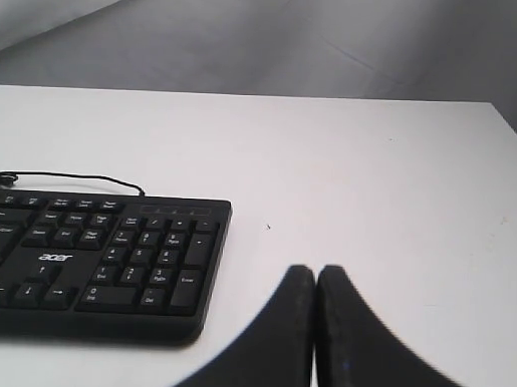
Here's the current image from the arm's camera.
In this image, the keyboard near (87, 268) sits on the gripper's left.
The approach-axis offset between the TCP and the keyboard is eight inches.
